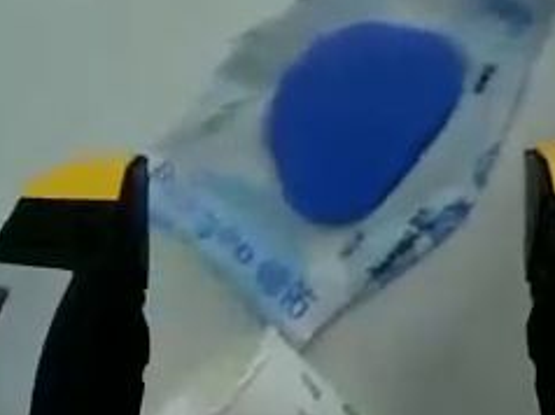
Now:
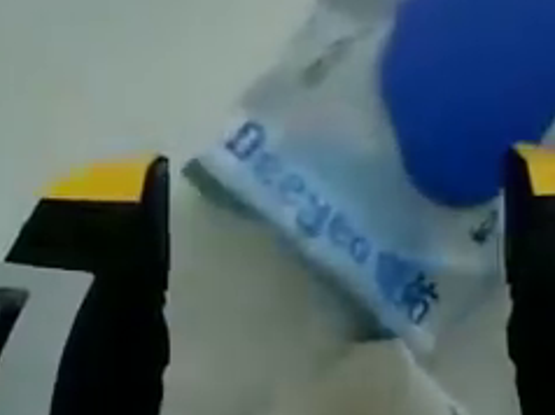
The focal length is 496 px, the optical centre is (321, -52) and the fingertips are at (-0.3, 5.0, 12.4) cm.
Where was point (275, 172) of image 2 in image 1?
[182, 196]
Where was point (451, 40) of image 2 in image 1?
[322, 100]
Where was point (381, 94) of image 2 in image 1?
[266, 142]
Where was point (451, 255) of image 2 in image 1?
[324, 264]
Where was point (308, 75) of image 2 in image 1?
[207, 128]
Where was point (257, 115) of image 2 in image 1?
[168, 156]
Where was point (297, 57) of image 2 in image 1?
[198, 114]
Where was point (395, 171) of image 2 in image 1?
[277, 198]
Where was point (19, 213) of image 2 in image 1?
out of view
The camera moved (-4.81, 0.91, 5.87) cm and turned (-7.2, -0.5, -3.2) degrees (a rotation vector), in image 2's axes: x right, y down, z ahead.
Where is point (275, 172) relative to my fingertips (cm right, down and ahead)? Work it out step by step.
Match in image 1: (182, 196)
Lens distortion: too large to triangulate
Estimated depth ≈ 13.8 cm
Right of the camera ≈ -1.4 cm
Down from the camera ≈ 6.7 cm
Offset = (right, down, depth) - fingertips = (-1.4, 6.7, 13.8) - (-0.3, 5.0, 12.4) = (-1.1, 1.7, 1.4) cm
Would the fingertips close on that exact spot? maybe
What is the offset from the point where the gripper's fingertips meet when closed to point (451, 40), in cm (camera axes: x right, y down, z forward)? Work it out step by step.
Match in image 1: (322, 100)
Lens distortion: small
With the camera's turn undone = (322, 100) rotated by (7.2, 0.5, 3.2) degrees = (320, 34)
Shift in x = 320 - 451 = -131 px
Pixels from centre = 320 - 321 = -1 px
Depth = (focal length × move right - pixels from centre × move ahead) / shift = (496 × (-4.81) - (-1) × 5.87) / (-131) = (-2385.76 - (-5.87)) / (-131) = -2379.89 / (-131) = 18.2 cm
Right of the camera ≈ 4.9 cm
Down from the camera ≈ 3.5 cm
Offset = (right, down, depth) - fingertips = (4.9, 3.5, 18.2) - (-0.3, 5.0, 12.4) = (5.2, -1.5, 5.8) cm
Would the fingertips close on that exact spot? no
